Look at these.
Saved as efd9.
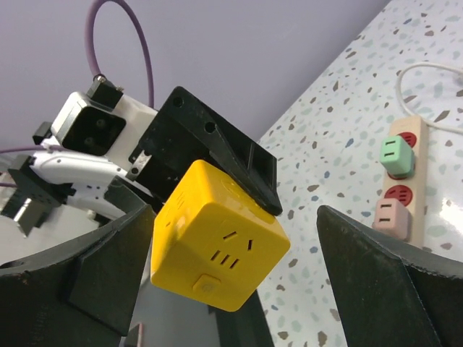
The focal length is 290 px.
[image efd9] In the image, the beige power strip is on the right.
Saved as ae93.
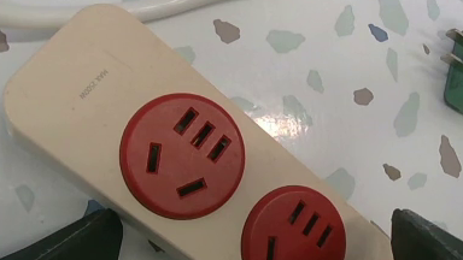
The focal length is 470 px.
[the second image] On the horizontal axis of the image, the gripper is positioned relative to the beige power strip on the right.
